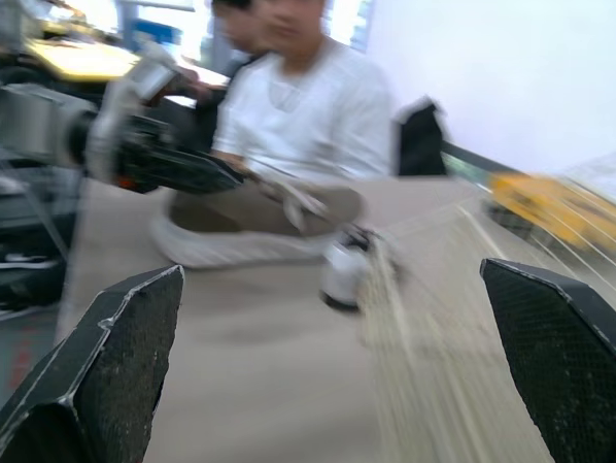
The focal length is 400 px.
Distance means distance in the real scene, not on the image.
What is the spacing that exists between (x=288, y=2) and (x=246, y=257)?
626 mm

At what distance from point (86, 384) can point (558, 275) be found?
0.280 feet

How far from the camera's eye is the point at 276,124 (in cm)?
94.2

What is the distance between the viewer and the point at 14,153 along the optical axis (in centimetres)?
35.3

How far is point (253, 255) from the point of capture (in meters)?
0.454

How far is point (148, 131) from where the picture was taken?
0.354 meters

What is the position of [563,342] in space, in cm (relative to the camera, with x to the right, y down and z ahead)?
(4.5, 2.0, 7.2)

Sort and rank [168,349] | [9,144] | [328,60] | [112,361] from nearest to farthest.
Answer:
[112,361]
[168,349]
[9,144]
[328,60]

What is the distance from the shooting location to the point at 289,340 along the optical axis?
347mm

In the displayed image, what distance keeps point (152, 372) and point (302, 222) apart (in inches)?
15.50

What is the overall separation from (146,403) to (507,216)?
627 mm

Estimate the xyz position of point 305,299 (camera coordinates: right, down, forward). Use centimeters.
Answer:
(-0.3, 6.7, 40.0)

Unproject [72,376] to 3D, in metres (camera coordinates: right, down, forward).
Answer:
(-0.034, 0.021, 0.058)

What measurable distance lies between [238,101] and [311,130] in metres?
0.216

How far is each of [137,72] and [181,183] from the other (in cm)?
10.3

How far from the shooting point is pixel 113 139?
1.123 feet

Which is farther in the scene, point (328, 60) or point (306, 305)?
point (328, 60)

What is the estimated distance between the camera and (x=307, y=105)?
0.914m

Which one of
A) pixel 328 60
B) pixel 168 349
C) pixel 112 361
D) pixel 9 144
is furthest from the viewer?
pixel 328 60

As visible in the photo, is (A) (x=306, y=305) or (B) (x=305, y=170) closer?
(A) (x=306, y=305)

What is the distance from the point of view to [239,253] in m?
0.450

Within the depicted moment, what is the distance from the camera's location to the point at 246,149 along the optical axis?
987mm

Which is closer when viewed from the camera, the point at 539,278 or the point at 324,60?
the point at 539,278
